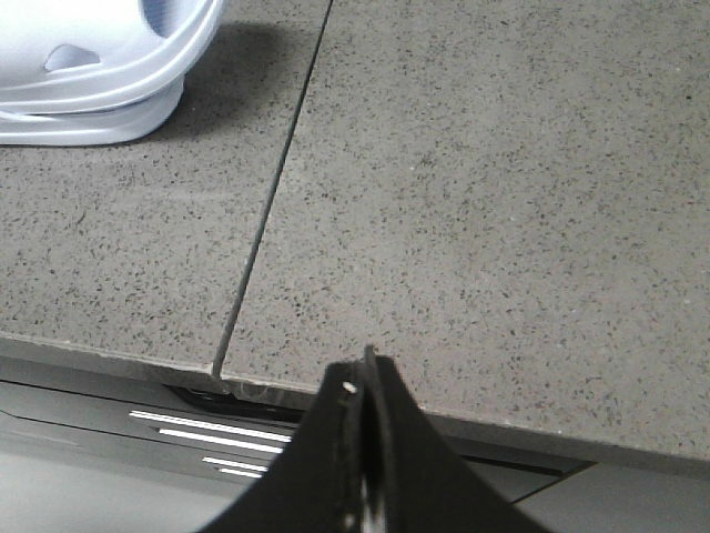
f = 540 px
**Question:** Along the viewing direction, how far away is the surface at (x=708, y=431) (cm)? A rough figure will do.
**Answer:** roughly 24cm

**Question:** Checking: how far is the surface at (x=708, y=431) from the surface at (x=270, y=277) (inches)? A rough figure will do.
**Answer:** roughly 8in

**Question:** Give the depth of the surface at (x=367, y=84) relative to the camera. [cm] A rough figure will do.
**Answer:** roughly 36cm

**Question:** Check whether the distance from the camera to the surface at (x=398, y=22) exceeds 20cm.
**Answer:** yep

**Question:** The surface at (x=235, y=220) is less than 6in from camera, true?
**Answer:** nope

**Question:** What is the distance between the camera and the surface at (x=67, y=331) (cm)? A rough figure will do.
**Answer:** roughly 28cm

